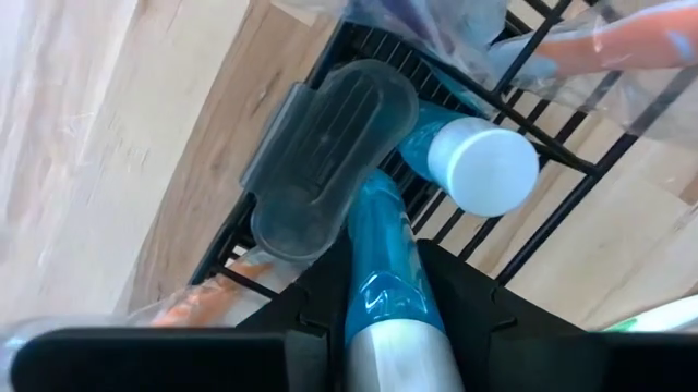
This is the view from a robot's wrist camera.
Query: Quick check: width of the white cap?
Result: 1.1 inches
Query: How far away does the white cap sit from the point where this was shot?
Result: 3.3 inches
